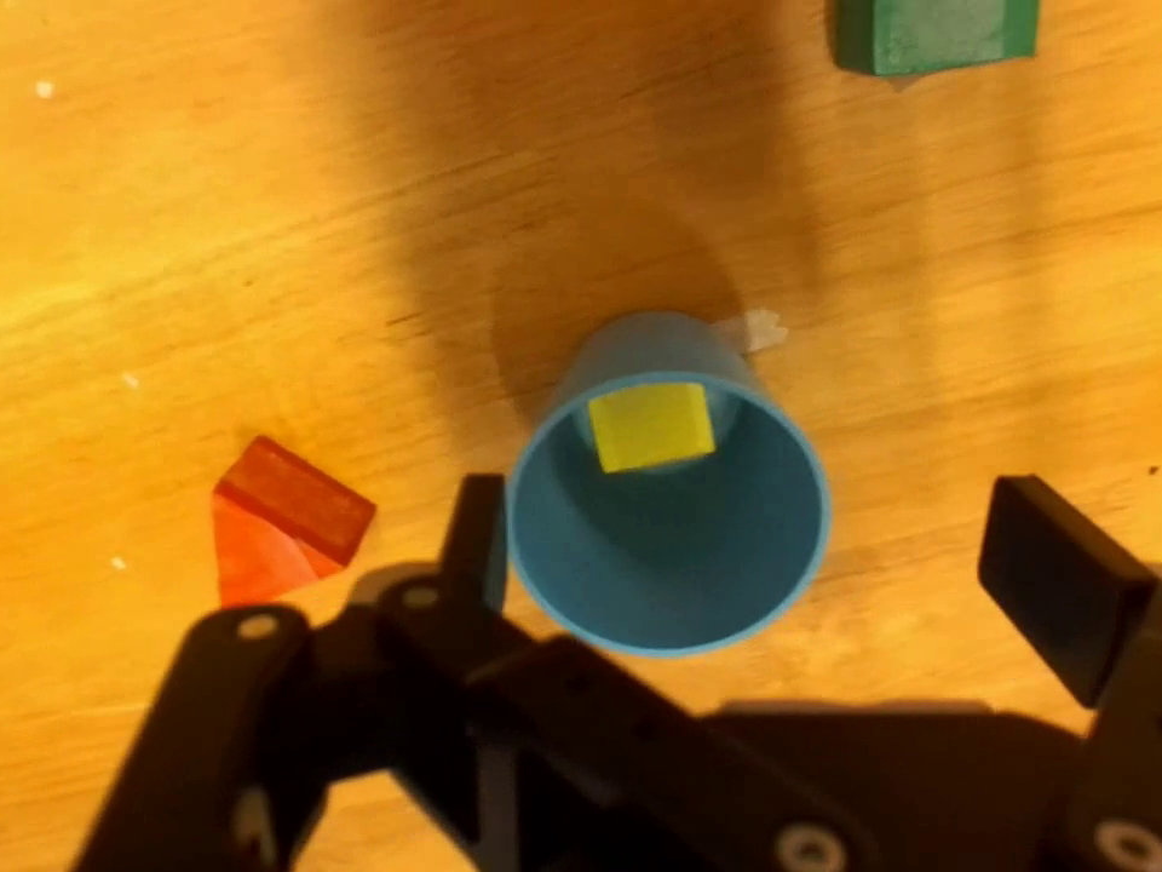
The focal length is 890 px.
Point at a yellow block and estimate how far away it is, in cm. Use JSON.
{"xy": [654, 426], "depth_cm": 24.8}
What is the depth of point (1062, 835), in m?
0.070
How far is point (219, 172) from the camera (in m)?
0.270
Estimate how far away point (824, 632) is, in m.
0.328
